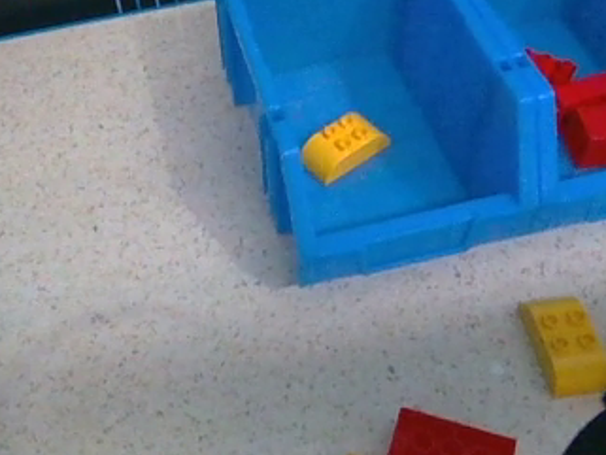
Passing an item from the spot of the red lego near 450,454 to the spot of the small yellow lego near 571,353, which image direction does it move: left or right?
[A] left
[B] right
B
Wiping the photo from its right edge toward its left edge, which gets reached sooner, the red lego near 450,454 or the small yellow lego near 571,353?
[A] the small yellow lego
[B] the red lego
A
